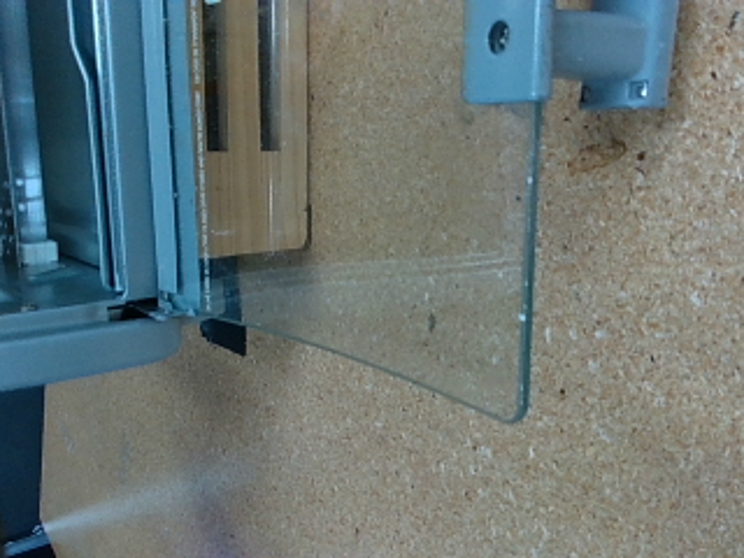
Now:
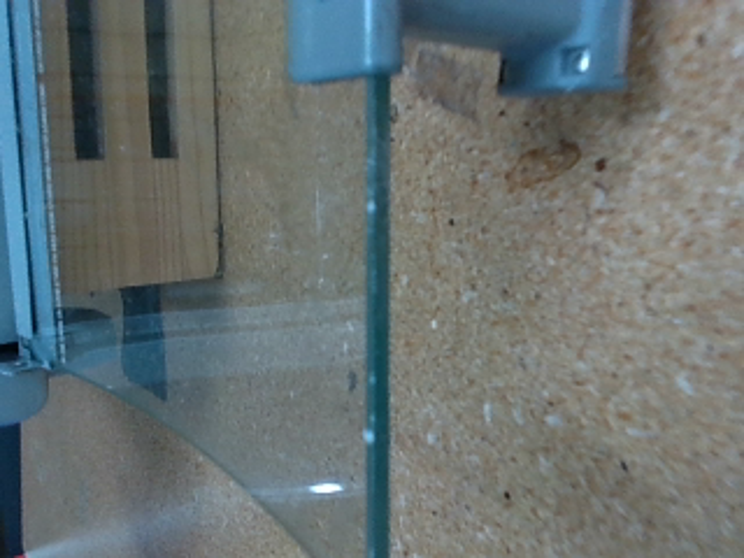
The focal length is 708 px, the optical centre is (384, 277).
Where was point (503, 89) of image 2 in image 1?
[583, 105]
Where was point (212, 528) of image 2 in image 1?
[282, 460]
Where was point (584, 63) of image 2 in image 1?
[644, 91]
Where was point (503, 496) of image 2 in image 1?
[559, 392]
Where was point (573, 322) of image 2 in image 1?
[617, 264]
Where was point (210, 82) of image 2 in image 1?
[304, 90]
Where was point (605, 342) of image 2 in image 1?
[641, 277]
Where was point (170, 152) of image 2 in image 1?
[272, 146]
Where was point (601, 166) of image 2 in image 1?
[641, 157]
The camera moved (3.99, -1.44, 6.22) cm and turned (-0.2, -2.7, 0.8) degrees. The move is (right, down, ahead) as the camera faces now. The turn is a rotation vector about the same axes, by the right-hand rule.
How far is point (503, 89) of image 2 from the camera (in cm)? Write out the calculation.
Same point in image 1: (583, 105)
Lens distortion: small
Without the rotation = (583, 105) rotated by (0.2, 2.7, -0.8) degrees = (617, 97)
Parallax in x = 617 - 503 = 114 px
Pixels from centre = 617 - 384 = 233 px
Depth = (focal length * move right - pixels from centre * move ahead) / parallax = (708 * 3.99 - 233 * 6.22) / 114 = (2824.92 - 1449.26) / 114 = 1375.66 / 114 = 12.1 cm
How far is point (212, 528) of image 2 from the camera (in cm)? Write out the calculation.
Same point in image 1: (282, 460)
Lens distortion: small
Without the rotation = (282, 460) rotated by (0.2, 2.7, -0.8) degrees = (318, 458)
Parallax in x = 318 - 212 = 106 px
Pixels from centre = 318 - 384 = -66 px
Depth = (focal length * move right - pixels from centre * move ahead) / parallax = (708 * 3.99 - (-66) * 6.22) / 106 = (2824.92 - (-410.52)) / 106 = 3235.44 / 106 = 30.5 cm
